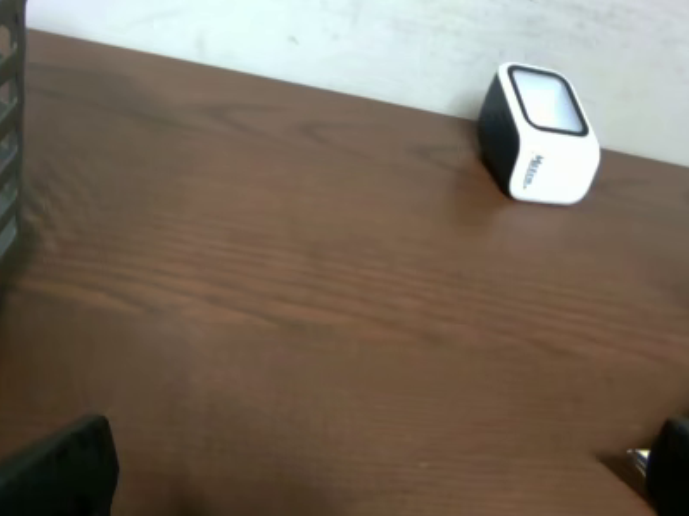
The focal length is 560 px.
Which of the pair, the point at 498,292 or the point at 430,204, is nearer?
the point at 498,292

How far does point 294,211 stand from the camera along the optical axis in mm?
411

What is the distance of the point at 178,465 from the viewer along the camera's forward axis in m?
0.25

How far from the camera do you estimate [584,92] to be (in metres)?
0.60

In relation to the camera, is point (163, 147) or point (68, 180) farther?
point (163, 147)

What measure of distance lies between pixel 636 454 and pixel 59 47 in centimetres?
56.2

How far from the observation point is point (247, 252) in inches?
14.38

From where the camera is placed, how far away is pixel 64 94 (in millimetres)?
461

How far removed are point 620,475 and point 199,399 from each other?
227mm

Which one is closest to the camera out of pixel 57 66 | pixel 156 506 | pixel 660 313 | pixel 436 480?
pixel 156 506

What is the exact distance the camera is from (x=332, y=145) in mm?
500

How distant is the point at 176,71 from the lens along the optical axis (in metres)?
0.54

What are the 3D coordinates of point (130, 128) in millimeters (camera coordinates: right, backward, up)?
(-166, -446, 101)

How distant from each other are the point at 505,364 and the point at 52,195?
0.30 metres

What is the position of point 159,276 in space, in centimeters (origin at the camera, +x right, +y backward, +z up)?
(-10.7, -33.2, -1.1)

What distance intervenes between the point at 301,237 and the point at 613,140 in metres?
0.45

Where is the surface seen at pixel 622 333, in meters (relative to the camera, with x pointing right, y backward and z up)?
(0.201, -0.392, -0.055)

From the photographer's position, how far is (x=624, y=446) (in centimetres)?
31.3

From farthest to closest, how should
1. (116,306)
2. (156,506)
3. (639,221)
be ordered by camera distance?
1. (639,221)
2. (116,306)
3. (156,506)

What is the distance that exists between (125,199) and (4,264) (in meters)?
0.11

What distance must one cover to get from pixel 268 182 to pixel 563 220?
10.49 inches

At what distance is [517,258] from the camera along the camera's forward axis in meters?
0.43

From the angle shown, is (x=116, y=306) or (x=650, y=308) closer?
(x=116, y=306)
